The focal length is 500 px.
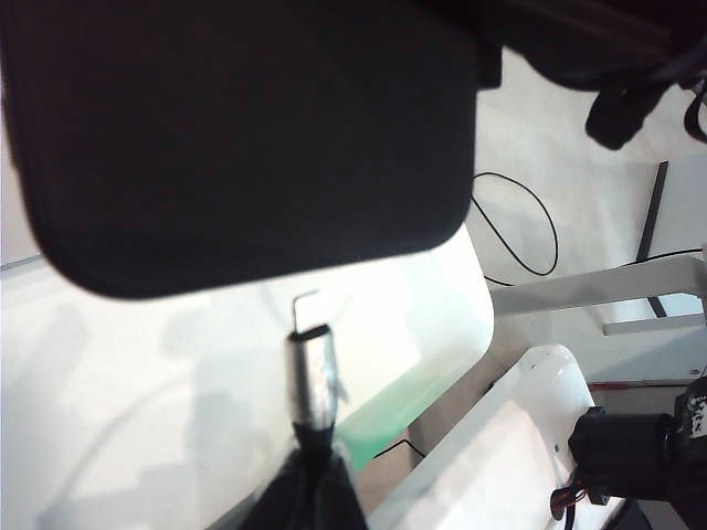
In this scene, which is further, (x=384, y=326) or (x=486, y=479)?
(x=384, y=326)

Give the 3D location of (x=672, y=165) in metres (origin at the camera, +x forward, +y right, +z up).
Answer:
(2.992, 1.835, 0.602)

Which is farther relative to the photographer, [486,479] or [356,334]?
[356,334]

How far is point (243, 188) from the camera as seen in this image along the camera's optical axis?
78 mm

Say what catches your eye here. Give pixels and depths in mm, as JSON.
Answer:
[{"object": "plug", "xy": [309, 352], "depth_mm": 96}, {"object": "phone", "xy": [239, 133], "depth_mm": 76}]

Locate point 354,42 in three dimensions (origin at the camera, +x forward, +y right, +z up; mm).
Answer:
(85, -1, 38)

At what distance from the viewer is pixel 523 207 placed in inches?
74.51

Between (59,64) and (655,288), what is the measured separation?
931 mm

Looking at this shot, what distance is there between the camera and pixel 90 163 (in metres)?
0.065

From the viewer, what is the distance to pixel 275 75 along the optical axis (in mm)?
78

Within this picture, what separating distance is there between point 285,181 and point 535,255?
6.305ft

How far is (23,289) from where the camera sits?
22.3cm

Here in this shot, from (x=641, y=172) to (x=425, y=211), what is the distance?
10.852 feet

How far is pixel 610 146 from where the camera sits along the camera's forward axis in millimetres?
151

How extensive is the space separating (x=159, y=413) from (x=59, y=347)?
0.188ft

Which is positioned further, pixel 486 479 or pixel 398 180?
pixel 486 479

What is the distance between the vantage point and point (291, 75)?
7.9 cm

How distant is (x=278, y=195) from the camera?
8.1cm
